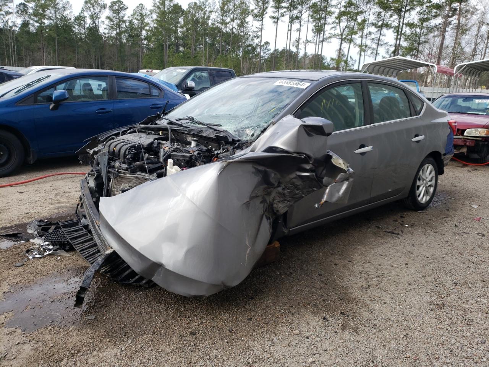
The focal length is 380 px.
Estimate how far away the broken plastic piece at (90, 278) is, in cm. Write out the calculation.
Edge pixels: (108, 249), (75, 307)
True size ~ 41.6 cm
Apparent size = sqrt((108 - 75)**2 + (307 - 249)**2) = 67 px
Distance = focal length * true size / apparent size = 380 * 41.6 / 67 = 235.9 cm
